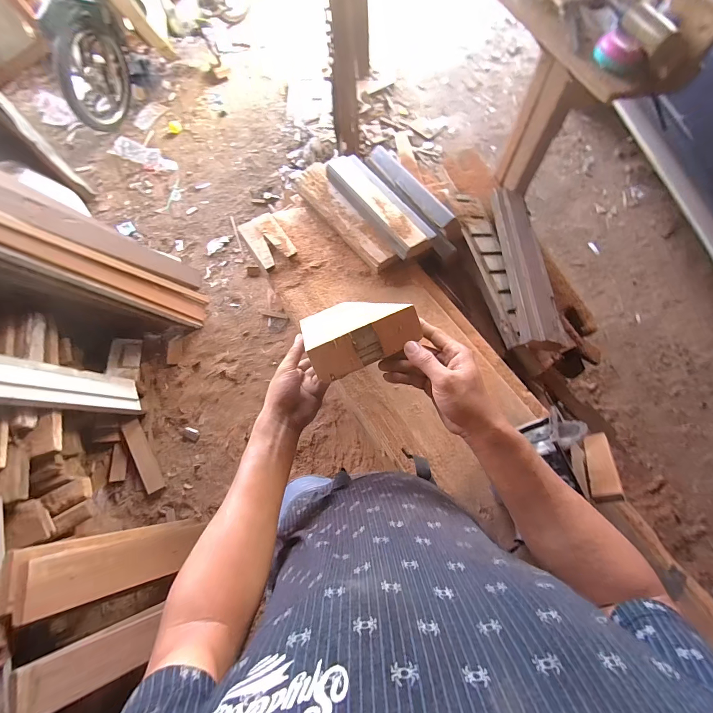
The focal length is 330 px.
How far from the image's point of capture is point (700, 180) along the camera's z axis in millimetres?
1545

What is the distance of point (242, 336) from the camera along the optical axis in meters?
1.659

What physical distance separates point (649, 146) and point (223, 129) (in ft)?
8.064

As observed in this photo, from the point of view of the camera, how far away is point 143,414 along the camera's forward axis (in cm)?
150.9

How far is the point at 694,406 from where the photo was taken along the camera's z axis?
5.082ft

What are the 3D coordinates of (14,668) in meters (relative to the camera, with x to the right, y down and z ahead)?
(-0.839, 0.765, 0.815)

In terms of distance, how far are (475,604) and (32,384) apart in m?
1.492

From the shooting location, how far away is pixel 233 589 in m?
0.344

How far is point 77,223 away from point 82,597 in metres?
1.310

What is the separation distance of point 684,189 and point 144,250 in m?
2.629

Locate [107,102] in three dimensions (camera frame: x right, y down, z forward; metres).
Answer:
(-1.515, -1.543, 2.021)

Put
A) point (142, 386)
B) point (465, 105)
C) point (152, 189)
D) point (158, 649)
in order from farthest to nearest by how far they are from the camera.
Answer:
point (465, 105), point (152, 189), point (142, 386), point (158, 649)

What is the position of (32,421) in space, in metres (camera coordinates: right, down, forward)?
(-1.115, 0.222, 1.143)

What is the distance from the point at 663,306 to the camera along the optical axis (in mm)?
1718

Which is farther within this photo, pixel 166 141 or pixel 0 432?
pixel 166 141

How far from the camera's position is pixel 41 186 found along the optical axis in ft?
5.800

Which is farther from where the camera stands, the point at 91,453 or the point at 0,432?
the point at 91,453

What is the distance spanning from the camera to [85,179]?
202.0 centimetres

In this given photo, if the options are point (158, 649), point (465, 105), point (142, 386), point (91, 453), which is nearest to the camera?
point (158, 649)

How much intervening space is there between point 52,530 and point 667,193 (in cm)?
314.6

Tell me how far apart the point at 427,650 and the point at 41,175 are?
2.599 meters

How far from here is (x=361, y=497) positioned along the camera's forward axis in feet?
1.291

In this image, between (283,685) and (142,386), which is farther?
(142,386)
